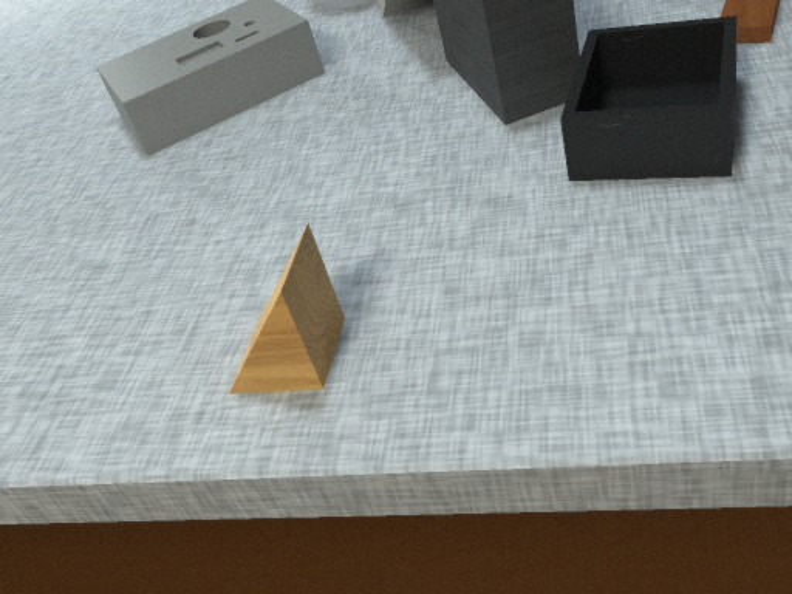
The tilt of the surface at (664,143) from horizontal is 90°.
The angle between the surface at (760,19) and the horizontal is 1°.
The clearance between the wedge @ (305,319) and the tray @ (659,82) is 5.2 inches.
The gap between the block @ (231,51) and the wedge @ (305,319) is 8.5 inches.
